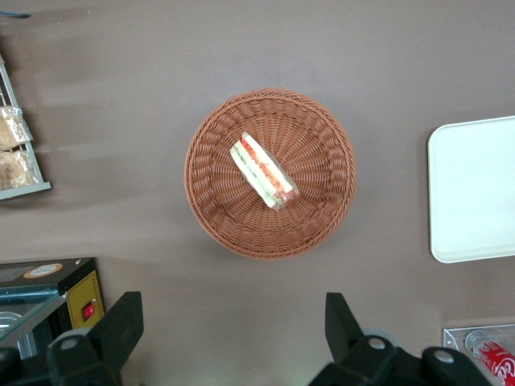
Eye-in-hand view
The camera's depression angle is 79 deg.
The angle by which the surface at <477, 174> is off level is 0 deg.
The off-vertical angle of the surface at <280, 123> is 87 deg.
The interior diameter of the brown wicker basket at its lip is 27.5cm.
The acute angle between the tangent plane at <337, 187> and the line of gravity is 30 deg.
